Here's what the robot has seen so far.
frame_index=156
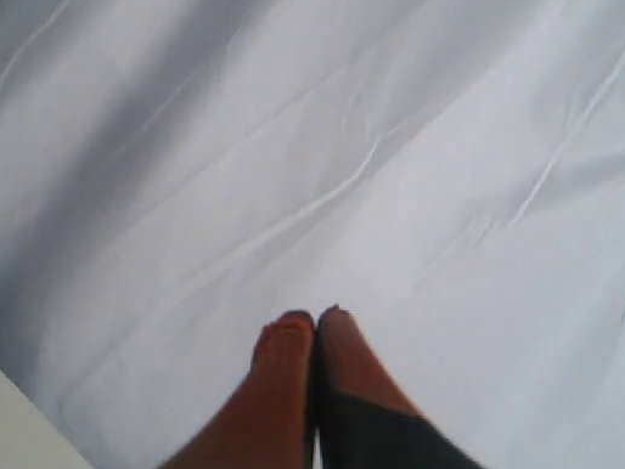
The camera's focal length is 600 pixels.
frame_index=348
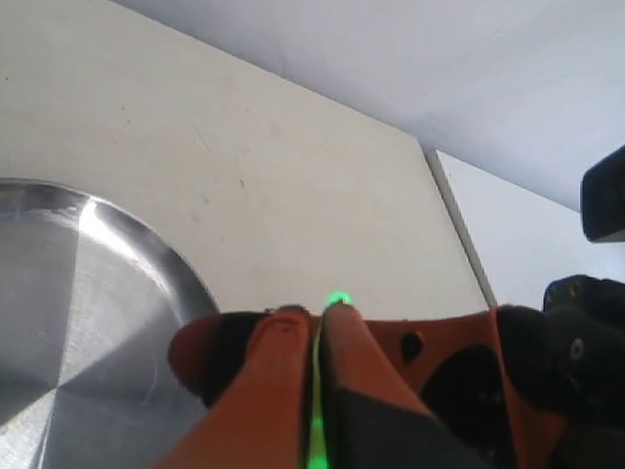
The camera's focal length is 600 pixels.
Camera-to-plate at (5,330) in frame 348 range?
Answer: 33.1 centimeters
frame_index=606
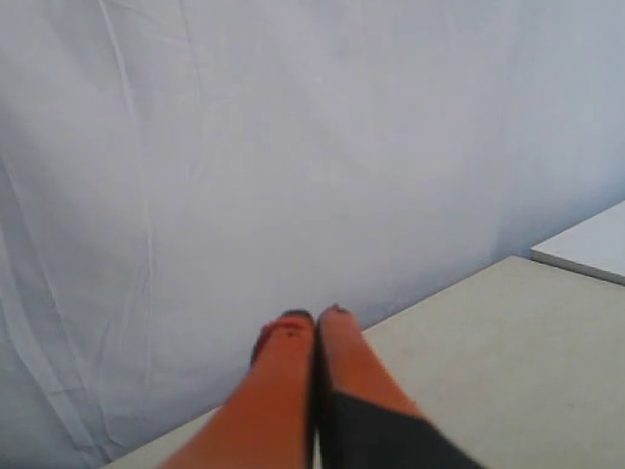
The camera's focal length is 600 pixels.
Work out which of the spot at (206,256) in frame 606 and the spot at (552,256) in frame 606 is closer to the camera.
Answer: the spot at (206,256) in frame 606
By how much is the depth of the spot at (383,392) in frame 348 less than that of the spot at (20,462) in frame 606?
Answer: 65.1 centimeters
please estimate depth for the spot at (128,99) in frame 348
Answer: 47.7 centimeters
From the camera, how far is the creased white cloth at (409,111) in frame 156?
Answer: 73.2 centimeters
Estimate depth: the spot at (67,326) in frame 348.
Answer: 35.2 centimeters
